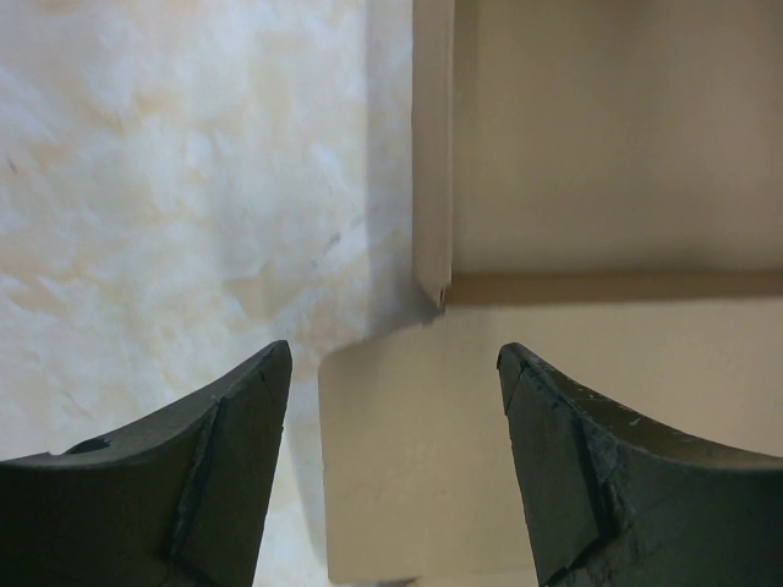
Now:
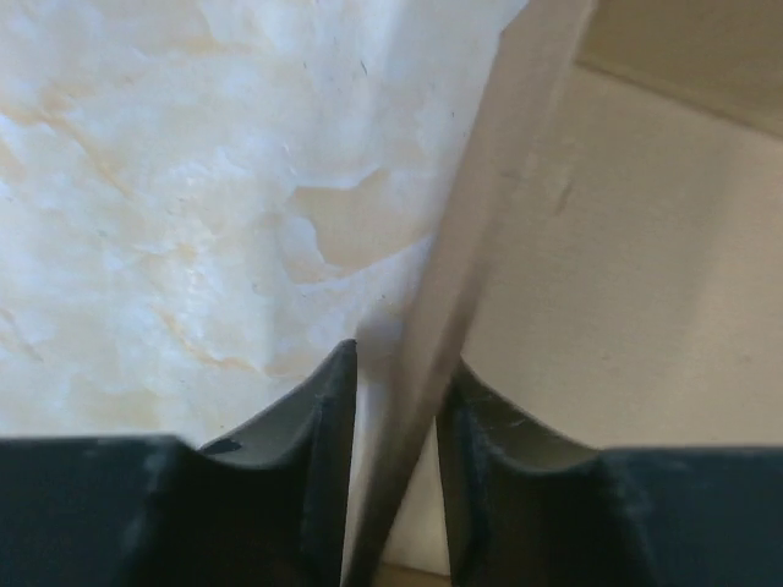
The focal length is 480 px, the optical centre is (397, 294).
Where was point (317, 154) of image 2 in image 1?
[231, 261]
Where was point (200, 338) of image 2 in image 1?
[186, 380]
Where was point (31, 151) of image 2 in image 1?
[69, 296]
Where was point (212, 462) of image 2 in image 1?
on the gripper
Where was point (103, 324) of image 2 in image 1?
[127, 386]
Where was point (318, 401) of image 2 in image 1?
on the gripper
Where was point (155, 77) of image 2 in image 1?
[133, 241]
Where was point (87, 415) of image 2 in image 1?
hidden
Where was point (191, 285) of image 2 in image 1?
[175, 350]
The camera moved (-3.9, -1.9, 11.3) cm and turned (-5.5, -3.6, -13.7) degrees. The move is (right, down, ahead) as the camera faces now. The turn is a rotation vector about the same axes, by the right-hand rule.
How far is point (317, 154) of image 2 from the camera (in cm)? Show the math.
Match in image 1: (231, 261)
Lens distortion: small
Without the rotation = (231, 261) rotated by (5.5, 3.6, 13.7) degrees = (279, 181)
Parallax in x = 279 - 317 = -38 px
Pixels from centre = 279 - 397 = -118 px
Depth = (focal length · move right - pixels from centre · move ahead) / parallax = (480 · (-3.9) - (-118) · 11.3) / (-38) = (-1872 - (-1333.4)) / (-38) = -538.6 / (-38) = 14.2 cm
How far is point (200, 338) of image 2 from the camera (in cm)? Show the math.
Match in image 1: (186, 380)
Lens distortion: small
Without the rotation = (186, 380) rotated by (5.5, 3.6, 13.7) degrees = (214, 285)
Parallax in y = 285 - 338 = -53 px
Pixels from centre = 285 - 294 = -9 px
Depth = (focal length · move down - pixels from centre · move ahead) / parallax = (480 · (-1.9) - (-9) · 11.3) / (-53) = (-912 - (-101.7)) / (-53) = -810.3 / (-53) = 15.3 cm
